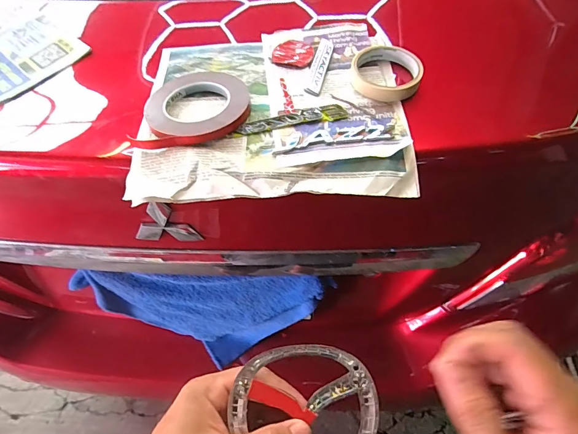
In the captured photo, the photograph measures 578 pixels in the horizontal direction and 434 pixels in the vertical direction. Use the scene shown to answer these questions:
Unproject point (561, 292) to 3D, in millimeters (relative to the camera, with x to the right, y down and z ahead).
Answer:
(564, 156, 772)

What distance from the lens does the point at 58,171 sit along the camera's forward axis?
1.994 feet

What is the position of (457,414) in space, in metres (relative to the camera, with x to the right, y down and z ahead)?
(0.097, 0.114, 0.215)

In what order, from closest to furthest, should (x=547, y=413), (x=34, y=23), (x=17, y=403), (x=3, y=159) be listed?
(x=547, y=413)
(x=3, y=159)
(x=34, y=23)
(x=17, y=403)

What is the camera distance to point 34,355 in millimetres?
748

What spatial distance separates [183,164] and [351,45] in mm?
302

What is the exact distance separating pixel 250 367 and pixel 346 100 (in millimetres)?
340

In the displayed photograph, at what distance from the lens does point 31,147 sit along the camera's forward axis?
21.80 inches

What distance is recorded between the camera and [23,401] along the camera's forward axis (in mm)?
1342

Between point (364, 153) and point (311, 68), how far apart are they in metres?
0.17

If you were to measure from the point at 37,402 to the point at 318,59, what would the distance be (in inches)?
59.70

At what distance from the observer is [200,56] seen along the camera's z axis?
537mm

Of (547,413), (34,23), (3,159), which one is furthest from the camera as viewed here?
(34,23)

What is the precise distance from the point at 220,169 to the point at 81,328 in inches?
23.08

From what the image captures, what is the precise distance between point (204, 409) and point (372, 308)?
499 mm

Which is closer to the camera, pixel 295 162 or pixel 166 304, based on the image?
pixel 295 162

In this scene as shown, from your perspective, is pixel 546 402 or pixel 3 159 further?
pixel 3 159

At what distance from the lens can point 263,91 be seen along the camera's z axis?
484mm

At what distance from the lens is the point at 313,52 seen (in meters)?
0.52

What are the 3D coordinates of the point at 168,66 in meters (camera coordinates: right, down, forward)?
(-0.170, -0.212, 0.527)

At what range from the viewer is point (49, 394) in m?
1.34

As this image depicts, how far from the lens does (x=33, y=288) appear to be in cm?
74.8

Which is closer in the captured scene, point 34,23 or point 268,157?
point 268,157
